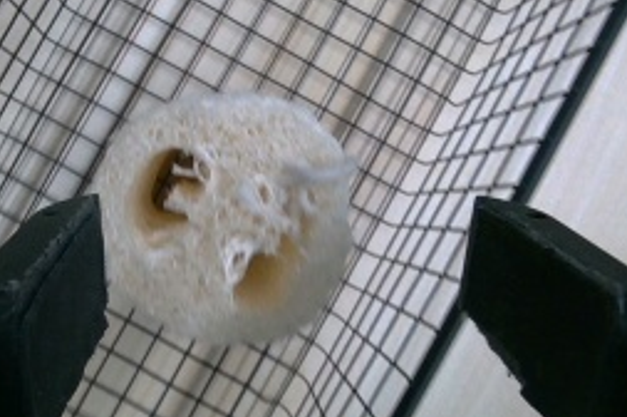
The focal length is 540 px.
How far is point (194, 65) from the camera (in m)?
0.200
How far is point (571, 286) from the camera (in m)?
0.073
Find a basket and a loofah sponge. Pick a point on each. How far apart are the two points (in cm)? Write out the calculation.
Basket: at (422, 16), depth ≈ 20.5 cm
Loofah sponge: at (221, 179), depth ≈ 11.9 cm
Offset in the image plane ≈ 9.8 cm
Depth offset = 20.5 − 11.9 = 8.6 cm
Distance = √(offset in the image plane² + depth offset²) = √(9.8² + 8.6²) = 13.0 cm
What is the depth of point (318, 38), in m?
0.203
